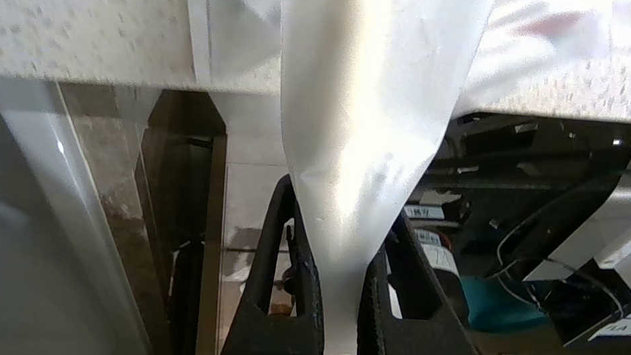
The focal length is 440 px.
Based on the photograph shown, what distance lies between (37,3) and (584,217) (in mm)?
414

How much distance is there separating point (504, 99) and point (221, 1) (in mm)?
160

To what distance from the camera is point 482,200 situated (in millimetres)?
355

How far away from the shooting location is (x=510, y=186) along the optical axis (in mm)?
345

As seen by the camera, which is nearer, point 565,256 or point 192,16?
point 192,16

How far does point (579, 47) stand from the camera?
21.8 centimetres

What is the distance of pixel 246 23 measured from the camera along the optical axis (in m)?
0.17

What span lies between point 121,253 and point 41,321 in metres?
0.39

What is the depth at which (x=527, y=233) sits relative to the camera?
394 mm

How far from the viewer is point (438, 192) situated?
341 millimetres

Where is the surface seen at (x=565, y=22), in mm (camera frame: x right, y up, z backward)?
(112, 70, -206)

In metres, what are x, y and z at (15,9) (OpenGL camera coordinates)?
(-0.125, 0.070, -0.180)

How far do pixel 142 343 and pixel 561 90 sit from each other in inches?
43.52

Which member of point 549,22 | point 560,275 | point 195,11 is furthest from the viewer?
point 560,275

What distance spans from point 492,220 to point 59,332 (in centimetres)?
102.4

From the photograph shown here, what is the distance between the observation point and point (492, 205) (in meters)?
0.36

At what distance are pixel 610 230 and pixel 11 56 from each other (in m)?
0.45

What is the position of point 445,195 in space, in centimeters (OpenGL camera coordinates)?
(10.1, -1.4, -34.6)

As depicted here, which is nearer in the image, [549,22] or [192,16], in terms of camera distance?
[192,16]

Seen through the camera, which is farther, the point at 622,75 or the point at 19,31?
the point at 622,75

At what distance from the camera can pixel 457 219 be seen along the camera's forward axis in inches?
14.52

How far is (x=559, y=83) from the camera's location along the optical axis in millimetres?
241

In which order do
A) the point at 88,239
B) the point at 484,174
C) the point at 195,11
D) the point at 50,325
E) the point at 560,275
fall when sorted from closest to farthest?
the point at 195,11
the point at 484,174
the point at 560,275
the point at 88,239
the point at 50,325
